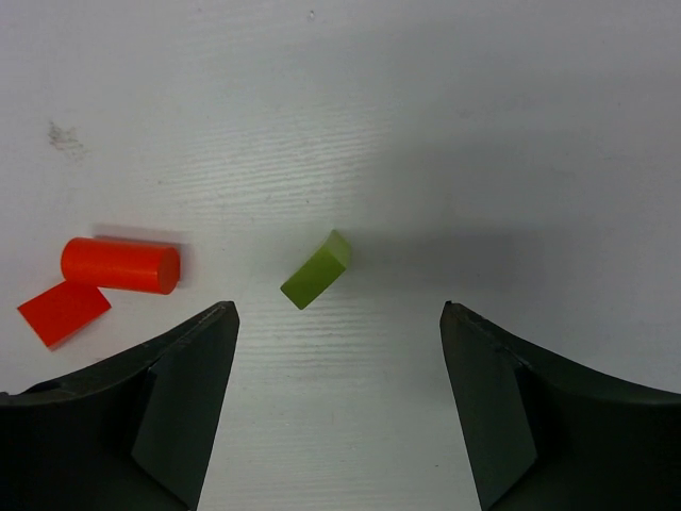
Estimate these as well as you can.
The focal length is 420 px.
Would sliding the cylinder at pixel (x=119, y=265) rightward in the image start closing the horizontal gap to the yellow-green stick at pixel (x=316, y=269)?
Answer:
yes
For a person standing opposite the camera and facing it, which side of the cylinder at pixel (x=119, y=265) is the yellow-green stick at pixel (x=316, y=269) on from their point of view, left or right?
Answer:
left
